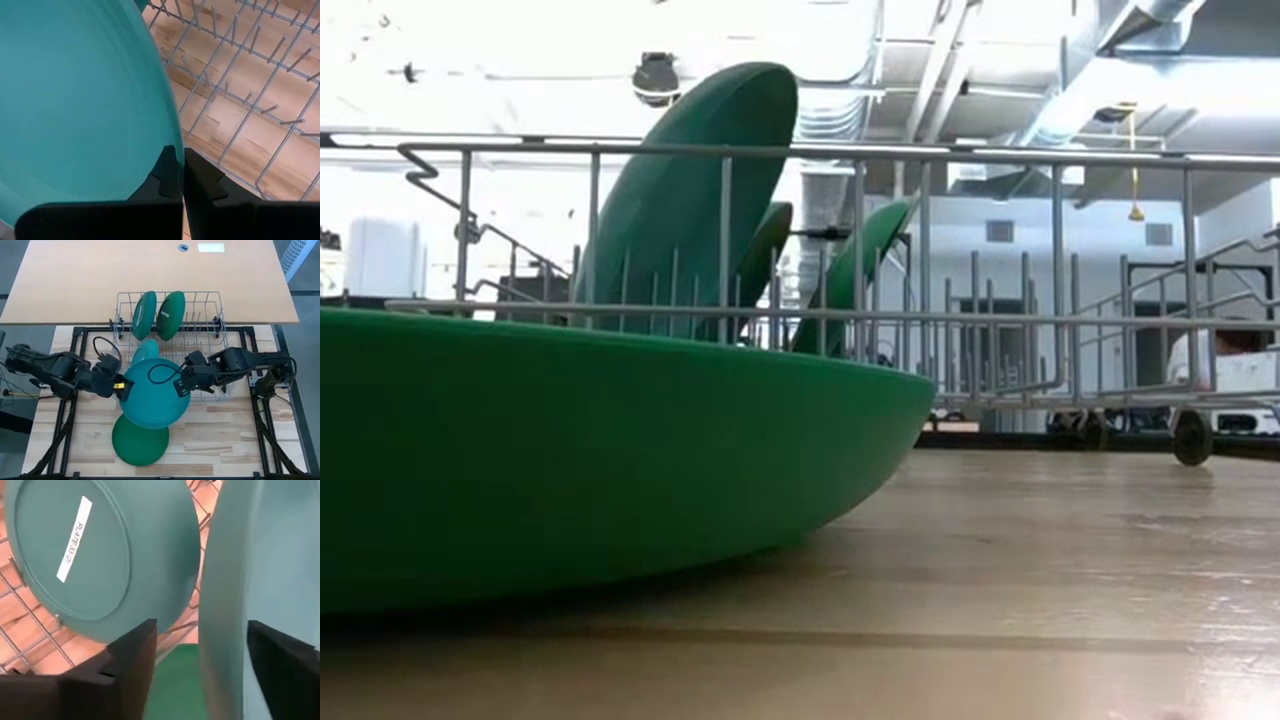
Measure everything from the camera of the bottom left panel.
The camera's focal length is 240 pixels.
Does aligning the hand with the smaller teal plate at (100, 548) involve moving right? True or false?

False.

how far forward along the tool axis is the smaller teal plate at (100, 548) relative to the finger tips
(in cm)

About 12.0 cm.

